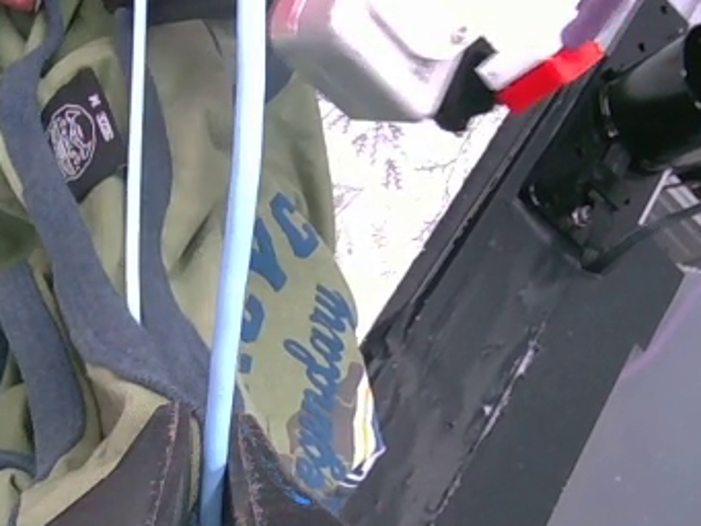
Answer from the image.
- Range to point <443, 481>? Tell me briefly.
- Close to 15.5 inches.
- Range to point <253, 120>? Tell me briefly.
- Close to 5.2 inches.
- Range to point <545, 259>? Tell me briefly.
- Close to 18.4 inches.
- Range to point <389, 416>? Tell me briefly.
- Close to 15.4 inches.
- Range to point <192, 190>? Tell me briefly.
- Close to 10.9 inches.
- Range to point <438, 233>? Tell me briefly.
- Close to 17.1 inches.
